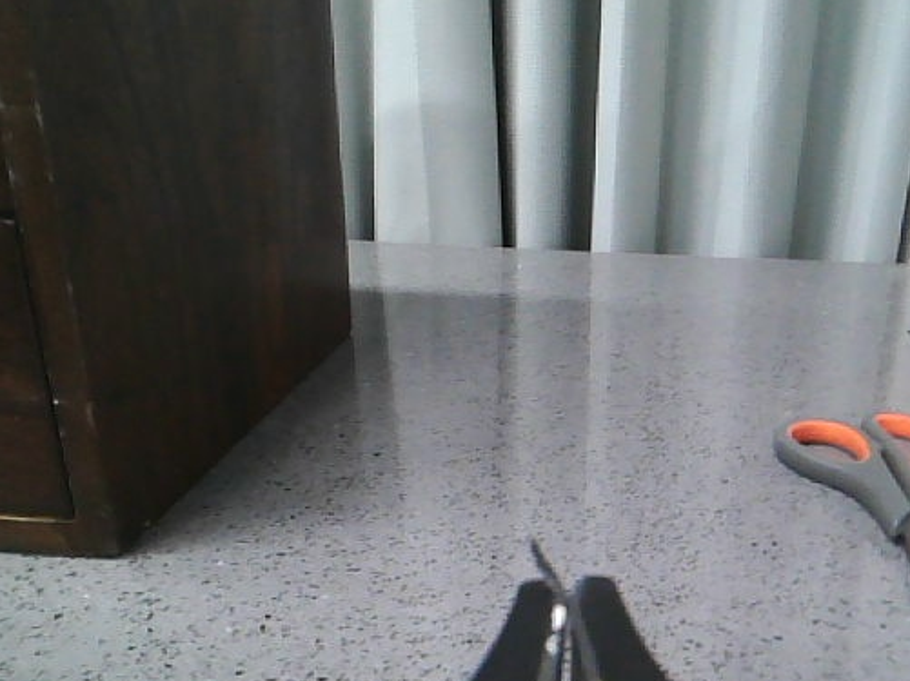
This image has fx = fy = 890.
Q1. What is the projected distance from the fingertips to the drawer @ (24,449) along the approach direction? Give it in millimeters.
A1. Something like 168 millimeters.

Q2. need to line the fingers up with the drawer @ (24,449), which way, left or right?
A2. Should be left.

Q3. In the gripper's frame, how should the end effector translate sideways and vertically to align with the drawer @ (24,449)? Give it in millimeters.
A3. Go 174 millimeters to the left and 45 millimeters down.

